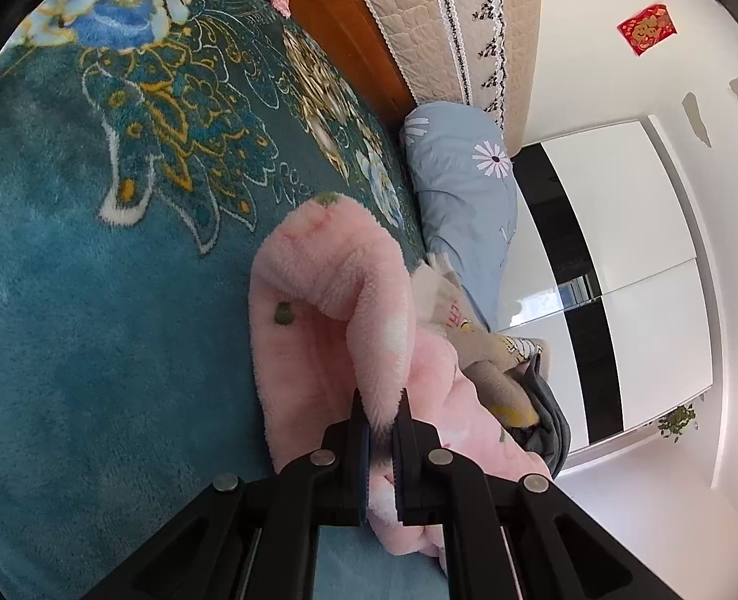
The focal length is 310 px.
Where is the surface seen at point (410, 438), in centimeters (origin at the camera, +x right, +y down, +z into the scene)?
(1.2, 4.0, 8.4)

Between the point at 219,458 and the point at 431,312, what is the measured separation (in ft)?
1.25

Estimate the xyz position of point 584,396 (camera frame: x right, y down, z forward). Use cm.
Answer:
(143.4, 62.2, 163.1)

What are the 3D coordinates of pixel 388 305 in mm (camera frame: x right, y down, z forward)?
(7, 2, 108)

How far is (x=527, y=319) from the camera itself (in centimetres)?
176.5

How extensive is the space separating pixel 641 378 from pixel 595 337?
1.697 ft

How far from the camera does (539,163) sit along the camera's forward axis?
1.67 meters

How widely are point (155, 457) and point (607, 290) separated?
218.2cm

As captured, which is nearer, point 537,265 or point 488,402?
point 488,402

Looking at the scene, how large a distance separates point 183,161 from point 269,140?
10.7 centimetres

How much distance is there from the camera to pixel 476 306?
784 mm

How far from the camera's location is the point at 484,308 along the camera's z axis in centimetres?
82.4

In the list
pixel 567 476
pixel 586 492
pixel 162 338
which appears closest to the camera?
pixel 162 338

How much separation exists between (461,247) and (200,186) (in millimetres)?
718

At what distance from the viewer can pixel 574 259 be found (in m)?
1.63

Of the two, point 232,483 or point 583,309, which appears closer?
point 232,483

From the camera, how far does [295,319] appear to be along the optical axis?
0.13 m

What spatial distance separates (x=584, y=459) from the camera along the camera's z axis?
2783 mm

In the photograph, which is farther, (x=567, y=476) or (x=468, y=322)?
(x=567, y=476)

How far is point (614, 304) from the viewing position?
154.4 cm

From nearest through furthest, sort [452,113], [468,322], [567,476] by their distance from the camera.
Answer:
[468,322] → [452,113] → [567,476]

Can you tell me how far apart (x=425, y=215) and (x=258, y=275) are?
28.65 inches

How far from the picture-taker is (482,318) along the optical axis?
0.81 meters
